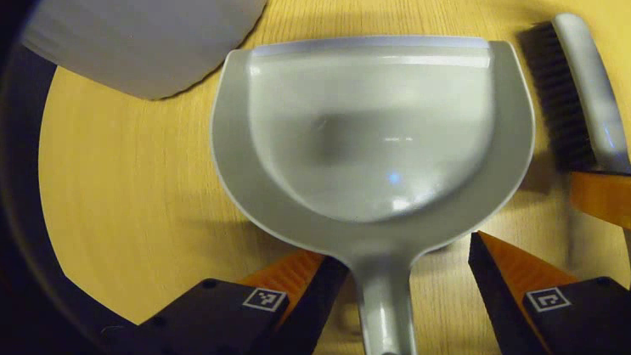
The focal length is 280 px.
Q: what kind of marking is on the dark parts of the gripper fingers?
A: each one has a small square black-and-white marker, like a printed code tag.
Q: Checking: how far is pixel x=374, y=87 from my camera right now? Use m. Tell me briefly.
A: Estimated at 0.136 meters.
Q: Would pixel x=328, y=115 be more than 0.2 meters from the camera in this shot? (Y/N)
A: N.
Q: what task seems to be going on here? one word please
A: cleaning
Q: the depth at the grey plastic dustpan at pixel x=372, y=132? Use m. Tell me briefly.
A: Estimated at 0.140 meters.
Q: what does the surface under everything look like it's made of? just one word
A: wood
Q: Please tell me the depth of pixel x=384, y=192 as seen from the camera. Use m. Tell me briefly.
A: 0.139 meters or so.
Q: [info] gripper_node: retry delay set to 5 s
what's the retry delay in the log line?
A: 5 s
